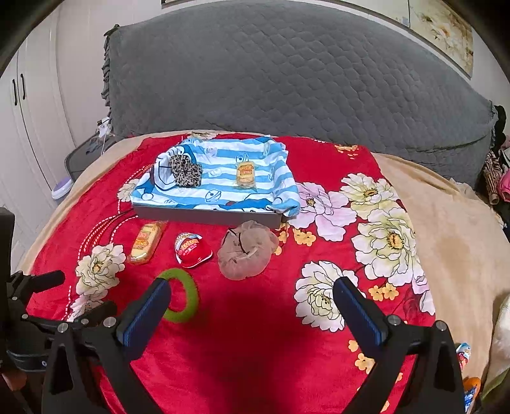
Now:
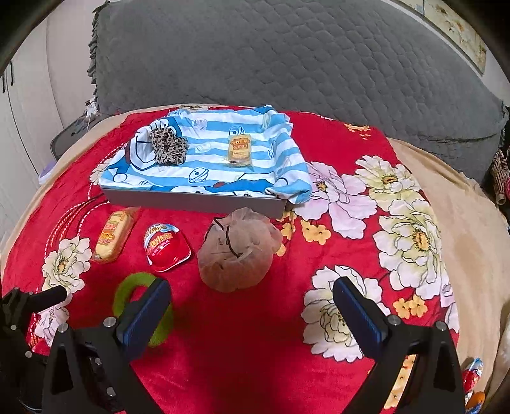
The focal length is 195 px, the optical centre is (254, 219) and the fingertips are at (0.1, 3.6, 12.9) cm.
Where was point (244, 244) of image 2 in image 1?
[251, 244]
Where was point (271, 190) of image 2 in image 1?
[270, 207]
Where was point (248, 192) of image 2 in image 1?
[253, 209]
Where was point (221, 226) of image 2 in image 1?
[234, 233]
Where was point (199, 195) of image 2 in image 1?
[216, 211]
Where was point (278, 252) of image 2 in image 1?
[275, 252]
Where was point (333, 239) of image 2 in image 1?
[318, 242]
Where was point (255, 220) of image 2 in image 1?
[259, 229]
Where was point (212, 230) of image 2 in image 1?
[228, 235]
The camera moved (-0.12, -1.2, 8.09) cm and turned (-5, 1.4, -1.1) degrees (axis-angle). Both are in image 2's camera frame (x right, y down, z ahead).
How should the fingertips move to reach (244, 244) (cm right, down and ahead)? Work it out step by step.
Match in image 1: (251, 244)
Lens distortion: small
Corrected for the turn = (251, 244) rotated by (5, -1.4, 1.1) degrees = (246, 227)
Disparity in y = 227 − 244 = -17 px
Pixels from centre = 227 − 219 = 8 px
Depth = (focal length × move down − pixels from centre × move ahead) / disparity = (195 × (-1.2) − 8 × 8.09) / (-17) = (-234 − 64.72) / (-17) = -298.72 / (-17) = 17.6 cm
Right of the camera = (x − centre x) × depth / focal length = (244 − 254) × 17.6 / 195 = -0.9 cm
Down from the camera = (y − centre y) × depth / focal length = (244 − 219) × 17.6 / 195 = 2.3 cm
From the fingertips = (right, down, depth) − fingertips = (-0.9, 2.3, 17.6) − (0.1, 3.6, 12.9) = (-1.0, -1.3, 4.7) cm
Between the fingers? no
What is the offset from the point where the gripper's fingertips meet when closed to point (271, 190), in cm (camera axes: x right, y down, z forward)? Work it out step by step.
Match in image 1: (270, 207)
Lens distortion: small
Corrected for the turn = (270, 207) rotated by (5, -1.4, 1.1) degrees = (266, 190)
Disparity in x = 266 − 271 = -5 px, too small to triangulate
Depth ≈ 21.8 cm
Right of the camera = (x − centre x) × depth / focal length = (271 − 254) × 21.8 / 195 = 1.9 cm
Down from the camera = (y − centre y) × depth / focal length = (190 − 219) × 21.8 / 195 = -3.2 cm
From the fingertips = (right, down, depth) − fingertips = (1.9, -3.2, 21.8) − (0.1, 3.6, 12.9) = (1.8, -6.8, 8.9) cm
Between the fingers? no
